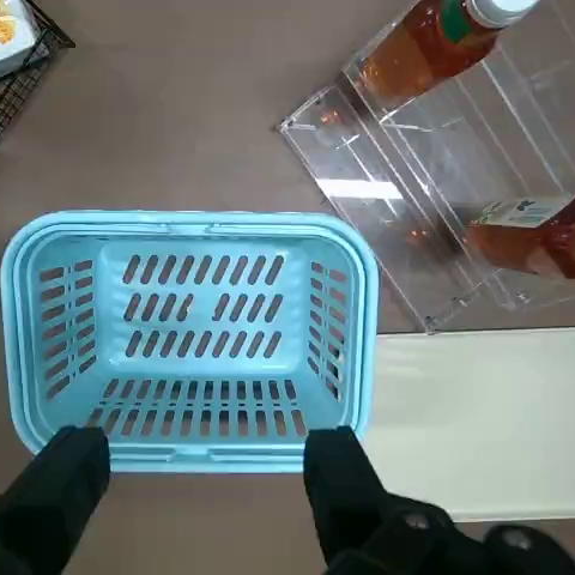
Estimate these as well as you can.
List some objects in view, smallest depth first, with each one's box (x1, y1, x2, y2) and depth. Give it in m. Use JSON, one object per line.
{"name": "amber bottle", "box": [356, 0, 539, 108], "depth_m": 0.324}
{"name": "light blue plastic basket", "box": [1, 211, 379, 472], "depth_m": 0.585}

